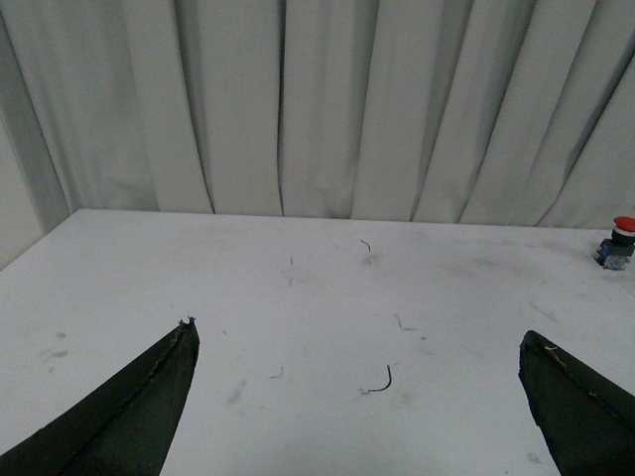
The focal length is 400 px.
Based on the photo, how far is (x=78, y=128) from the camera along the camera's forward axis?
60.9 centimetres

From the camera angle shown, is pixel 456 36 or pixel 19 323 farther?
pixel 456 36

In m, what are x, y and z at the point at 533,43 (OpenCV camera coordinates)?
(0.283, -0.264, 0.514)

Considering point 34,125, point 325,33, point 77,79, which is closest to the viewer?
point 325,33

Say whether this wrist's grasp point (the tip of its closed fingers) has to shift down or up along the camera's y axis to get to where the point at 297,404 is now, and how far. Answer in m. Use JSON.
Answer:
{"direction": "down", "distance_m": 0.132}

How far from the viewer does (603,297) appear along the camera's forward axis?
54.3 centimetres

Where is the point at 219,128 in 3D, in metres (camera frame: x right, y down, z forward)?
(-0.149, -0.176, 0.602)

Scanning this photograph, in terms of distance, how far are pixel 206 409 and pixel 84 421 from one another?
334 millimetres

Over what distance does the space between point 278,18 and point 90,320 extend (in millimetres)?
447

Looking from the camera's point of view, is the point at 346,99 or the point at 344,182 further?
the point at 344,182

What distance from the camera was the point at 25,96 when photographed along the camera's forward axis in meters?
0.589

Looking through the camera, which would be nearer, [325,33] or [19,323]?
[19,323]

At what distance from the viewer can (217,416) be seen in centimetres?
36.2

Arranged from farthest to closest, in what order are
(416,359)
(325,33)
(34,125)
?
(34,125) > (325,33) > (416,359)

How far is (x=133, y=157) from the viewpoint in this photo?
647 mm

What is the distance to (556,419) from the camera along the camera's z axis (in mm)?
86

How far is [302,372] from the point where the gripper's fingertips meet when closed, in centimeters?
33.1

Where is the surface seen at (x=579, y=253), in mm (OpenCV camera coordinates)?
(427, 16, 639)

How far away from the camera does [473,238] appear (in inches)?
26.26

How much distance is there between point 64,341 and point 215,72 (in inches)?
15.49

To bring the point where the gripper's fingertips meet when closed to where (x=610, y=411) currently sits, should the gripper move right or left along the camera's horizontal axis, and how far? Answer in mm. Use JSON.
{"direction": "right", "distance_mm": 45}

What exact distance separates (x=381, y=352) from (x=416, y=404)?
0.071 meters

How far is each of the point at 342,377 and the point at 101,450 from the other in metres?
0.364

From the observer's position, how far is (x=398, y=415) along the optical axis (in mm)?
372

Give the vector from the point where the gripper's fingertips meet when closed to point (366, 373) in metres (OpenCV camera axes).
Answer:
(0.042, 0.114, 0.312)

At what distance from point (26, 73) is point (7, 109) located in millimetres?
60

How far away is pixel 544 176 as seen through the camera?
639 millimetres
